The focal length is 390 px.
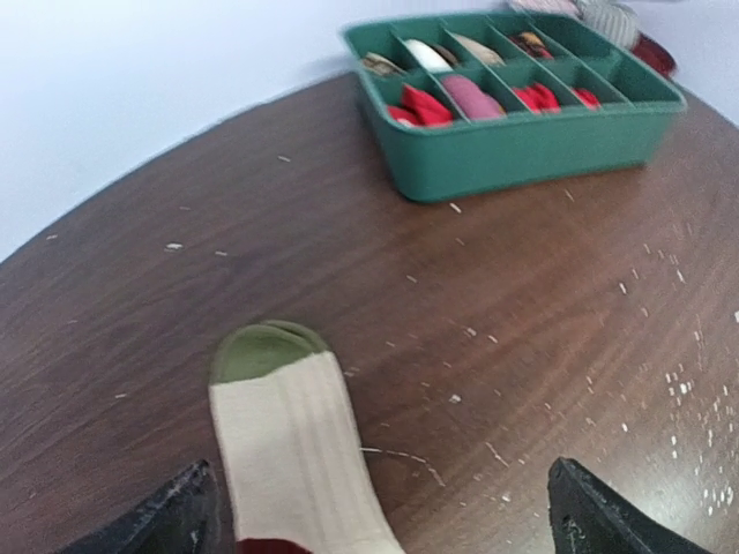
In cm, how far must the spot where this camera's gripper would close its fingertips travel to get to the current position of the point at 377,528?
12.9

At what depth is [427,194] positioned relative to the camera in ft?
1.00

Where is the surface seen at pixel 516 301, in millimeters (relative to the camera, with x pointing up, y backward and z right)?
(-10, -264, 97)

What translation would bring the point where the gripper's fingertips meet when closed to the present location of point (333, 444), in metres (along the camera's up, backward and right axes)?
(-0.039, -0.120, -0.028)

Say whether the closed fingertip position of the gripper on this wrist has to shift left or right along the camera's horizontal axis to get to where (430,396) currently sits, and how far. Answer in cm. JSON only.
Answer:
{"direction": "right", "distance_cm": 3.0}

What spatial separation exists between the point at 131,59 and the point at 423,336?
418mm

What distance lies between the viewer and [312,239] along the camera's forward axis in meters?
0.31

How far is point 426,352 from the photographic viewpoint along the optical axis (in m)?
0.25

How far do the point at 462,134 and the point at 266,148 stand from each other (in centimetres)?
22.3

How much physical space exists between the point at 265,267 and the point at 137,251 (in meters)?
0.14

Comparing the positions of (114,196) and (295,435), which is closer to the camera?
(295,435)

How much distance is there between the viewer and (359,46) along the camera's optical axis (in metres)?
0.38

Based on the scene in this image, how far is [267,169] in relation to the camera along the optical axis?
361 mm

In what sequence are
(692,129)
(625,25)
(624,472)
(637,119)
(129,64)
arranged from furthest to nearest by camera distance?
(625,25)
(692,129)
(129,64)
(637,119)
(624,472)

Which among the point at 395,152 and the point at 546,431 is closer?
the point at 546,431

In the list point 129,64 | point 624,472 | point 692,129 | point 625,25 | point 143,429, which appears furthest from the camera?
point 625,25

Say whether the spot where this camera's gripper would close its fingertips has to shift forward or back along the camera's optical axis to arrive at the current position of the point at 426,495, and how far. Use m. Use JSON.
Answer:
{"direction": "forward", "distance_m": 0.108}

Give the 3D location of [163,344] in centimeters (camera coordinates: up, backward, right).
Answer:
(-4.4, -26.6, -16.7)

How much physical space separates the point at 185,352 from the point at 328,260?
0.427 ft

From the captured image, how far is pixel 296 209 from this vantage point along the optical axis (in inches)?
12.86

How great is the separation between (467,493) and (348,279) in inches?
6.59

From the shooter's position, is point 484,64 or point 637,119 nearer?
point 637,119

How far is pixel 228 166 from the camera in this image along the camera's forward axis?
370 mm

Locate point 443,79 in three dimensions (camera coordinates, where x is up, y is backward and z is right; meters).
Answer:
(0.190, -0.317, 0.058)

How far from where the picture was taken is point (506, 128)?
0.835 ft

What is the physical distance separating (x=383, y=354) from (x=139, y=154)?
1.290ft

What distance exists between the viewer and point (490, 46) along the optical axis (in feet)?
1.28
